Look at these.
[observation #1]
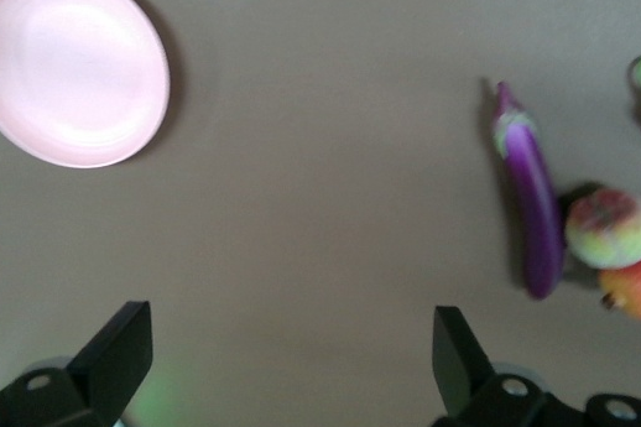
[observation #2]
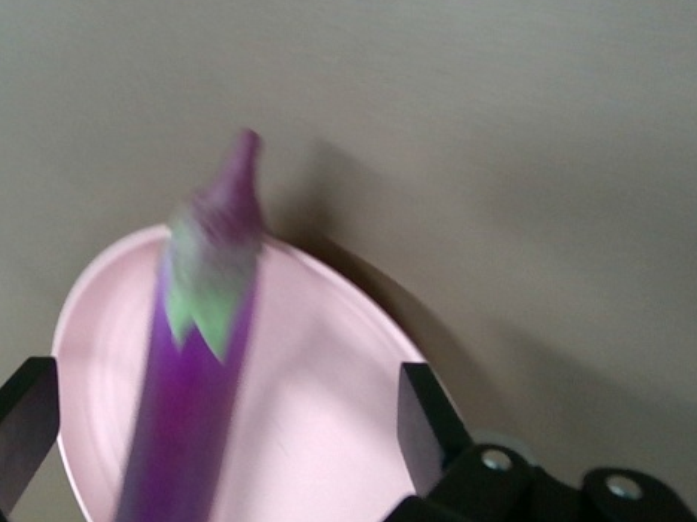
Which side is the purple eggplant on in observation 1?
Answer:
right
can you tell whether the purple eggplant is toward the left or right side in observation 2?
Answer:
left
